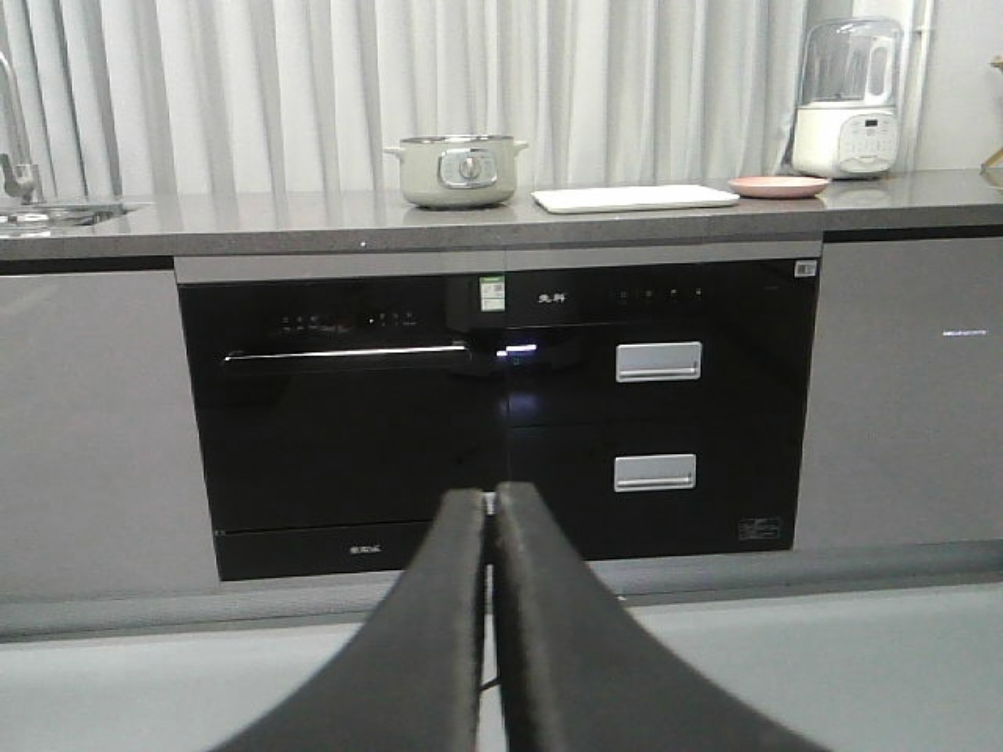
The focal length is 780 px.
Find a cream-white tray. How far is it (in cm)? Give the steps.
Location: (635, 199)
Edges: (535, 202), (737, 195)
Span in the image = √((737 - 535)² + (202 - 195)²) = 202 px
Actual span ≈ 39.2 cm
Depth = focal length × actual span / span in the image = 780 × 39.2 / 202 = 151.4 cm
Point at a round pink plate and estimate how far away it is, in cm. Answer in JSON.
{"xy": [779, 185], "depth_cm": 154.3}
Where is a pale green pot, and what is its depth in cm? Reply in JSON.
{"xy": [456, 169], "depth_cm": 150.8}
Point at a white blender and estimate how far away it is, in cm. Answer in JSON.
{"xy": [850, 97], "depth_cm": 185.3}
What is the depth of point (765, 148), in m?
2.005
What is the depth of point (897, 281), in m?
1.462
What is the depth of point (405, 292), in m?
1.422
